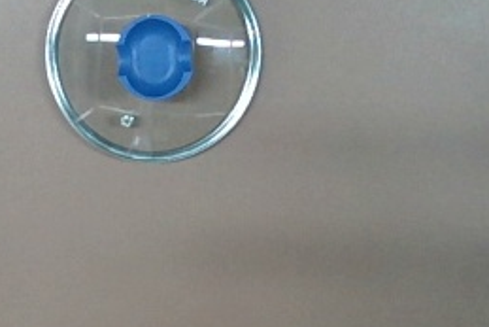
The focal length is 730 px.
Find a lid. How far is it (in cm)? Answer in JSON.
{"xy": [153, 38], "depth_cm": 53.6}
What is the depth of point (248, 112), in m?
0.604
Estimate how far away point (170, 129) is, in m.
0.607
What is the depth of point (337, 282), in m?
0.635
